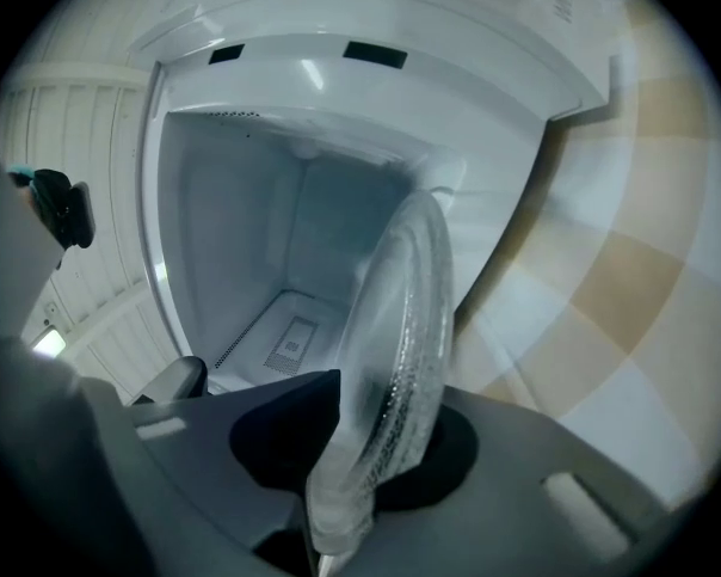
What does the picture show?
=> A gripper holds a clear, round, glass-like plate by the opening of a white microwave-like appliance, beside a tan and white checkered surface.
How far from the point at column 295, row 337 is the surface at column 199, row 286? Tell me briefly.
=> Just about 7 inches.
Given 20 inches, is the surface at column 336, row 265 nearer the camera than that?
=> Yes
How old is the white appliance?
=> I can't tell its age from the photo.
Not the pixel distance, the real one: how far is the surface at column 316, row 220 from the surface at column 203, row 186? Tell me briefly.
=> About 7 inches.
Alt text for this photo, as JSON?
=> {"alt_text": "A gripper holding a clear round plate in front of an open white appliance"}
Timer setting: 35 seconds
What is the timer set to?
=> The timer is set to 35 seconds.
